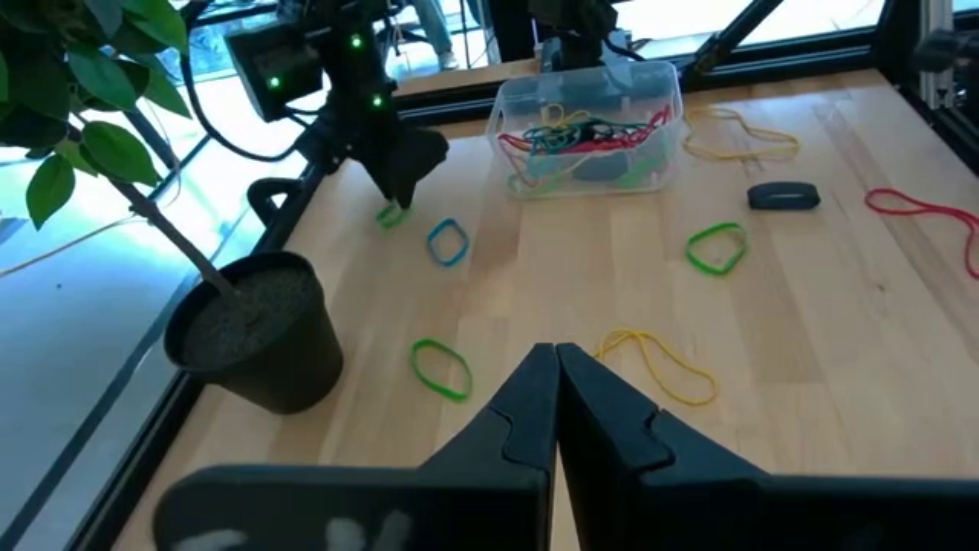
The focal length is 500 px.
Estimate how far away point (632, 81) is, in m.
0.608
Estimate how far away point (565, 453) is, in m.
0.091
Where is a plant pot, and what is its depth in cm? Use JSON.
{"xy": [253, 343], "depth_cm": 36.9}
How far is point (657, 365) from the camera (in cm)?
38.4
